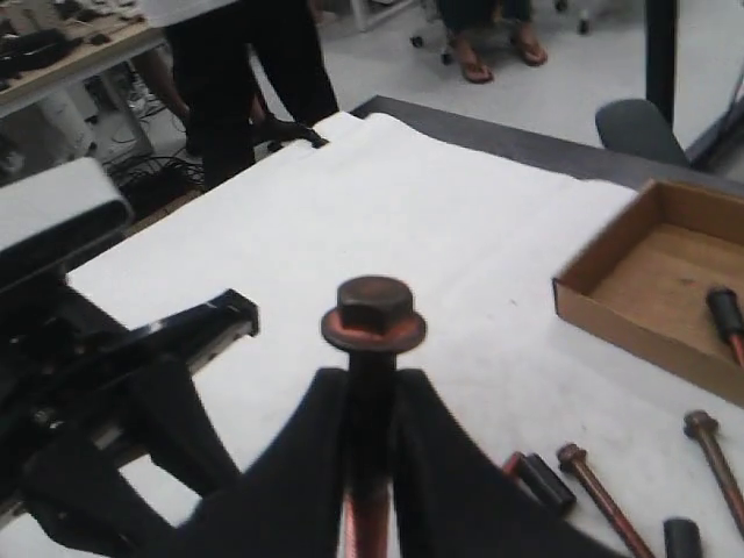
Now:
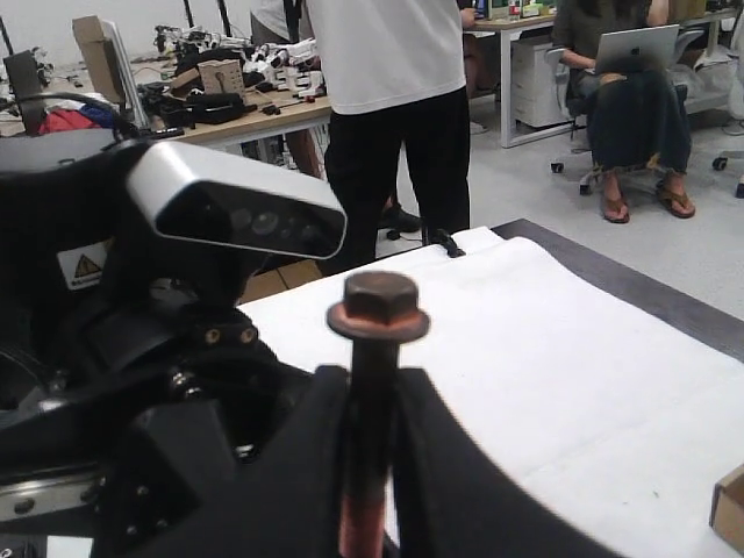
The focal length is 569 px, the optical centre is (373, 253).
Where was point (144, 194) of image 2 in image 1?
out of view
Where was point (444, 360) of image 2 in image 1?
[324, 244]
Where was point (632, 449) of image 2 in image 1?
[491, 271]
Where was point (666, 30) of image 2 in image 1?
out of view
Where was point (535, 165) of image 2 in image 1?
[396, 44]
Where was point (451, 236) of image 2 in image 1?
[312, 128]
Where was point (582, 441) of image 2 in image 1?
[451, 277]
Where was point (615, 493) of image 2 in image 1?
[481, 310]
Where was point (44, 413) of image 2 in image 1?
out of view
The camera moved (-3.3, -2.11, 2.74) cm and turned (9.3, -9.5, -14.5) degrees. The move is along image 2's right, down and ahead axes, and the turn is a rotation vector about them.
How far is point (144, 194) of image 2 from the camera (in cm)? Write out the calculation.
In image 1: out of view, so can't triangulate
Depth by eye ≈ 18.6 cm
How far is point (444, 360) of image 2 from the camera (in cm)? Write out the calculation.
In image 1: (324, 244)
Lens distortion: small
With the camera's turn undone = (324, 244) rotated by (-9.3, 9.5, 14.5) degrees = (410, 336)
Disparity in x = 410 - 444 = -34 px
Pixels from centre = 410 - 373 = 37 px
Depth = (focal length · move right - pixels from centre · move ahead) / disparity = (569 · (-3.3) - 37 · 2.74) / (-34) = (-1877.7 - 101.38) / (-34) = -1979.08 / (-34) = 58.2 cm
